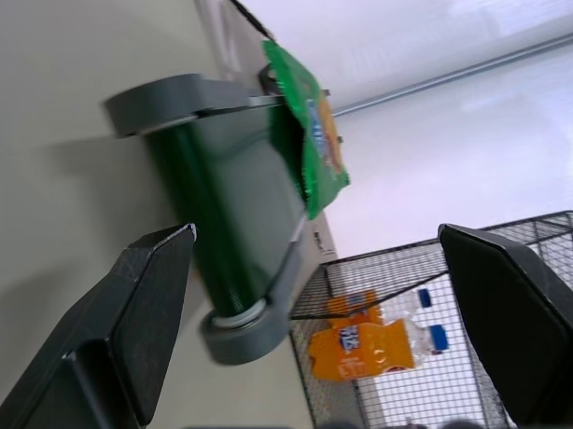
1. Give me the range from the camera to the spot at pixel [177, 158]. Roughly is fine.
12cm, roughly.
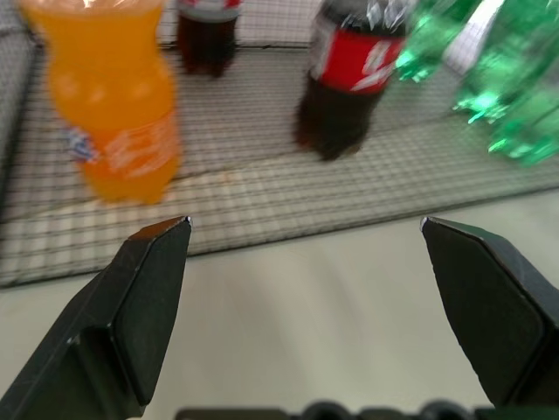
2. Give me the range from the camera to the spot at pixel [526, 38]. Roughly is fine.
29cm, roughly.
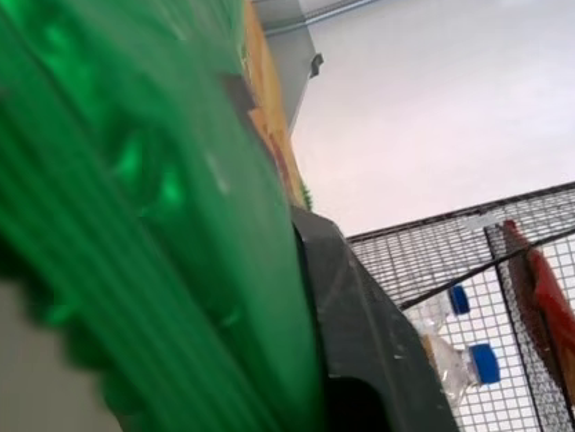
3. Give me the range from the camera to the spot at pixel [406, 347]. Roughly is fine.
7cm, roughly.
